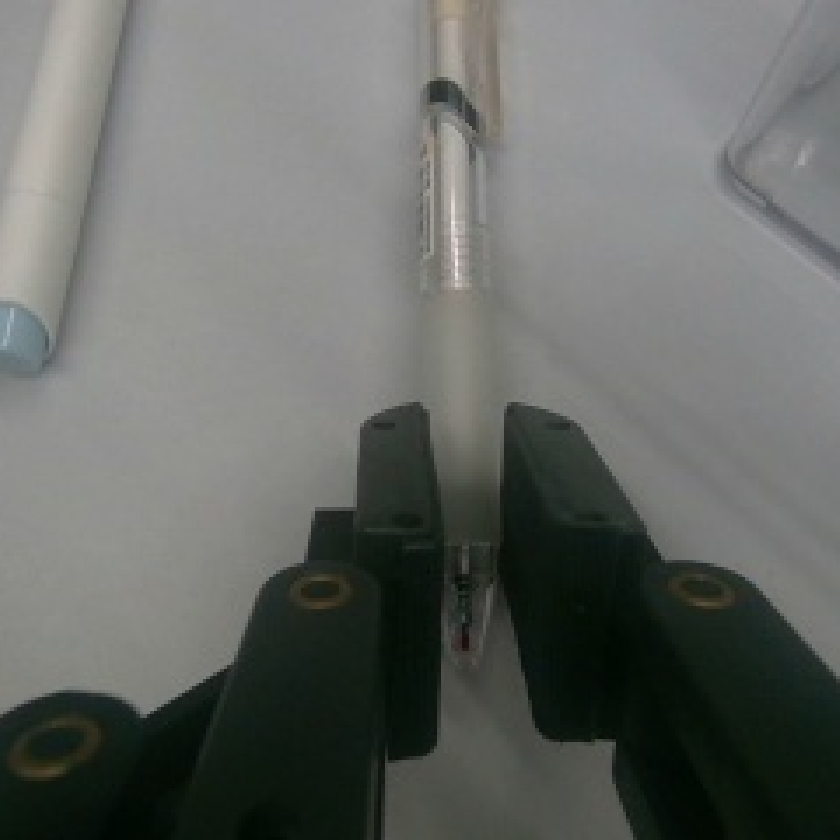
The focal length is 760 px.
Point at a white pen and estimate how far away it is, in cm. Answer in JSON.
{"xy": [460, 75], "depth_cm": 13.9}
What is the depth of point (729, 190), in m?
0.137
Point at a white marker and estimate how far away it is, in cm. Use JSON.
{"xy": [40, 229], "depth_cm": 12.5}
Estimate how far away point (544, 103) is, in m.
0.145
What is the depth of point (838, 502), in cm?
11.6
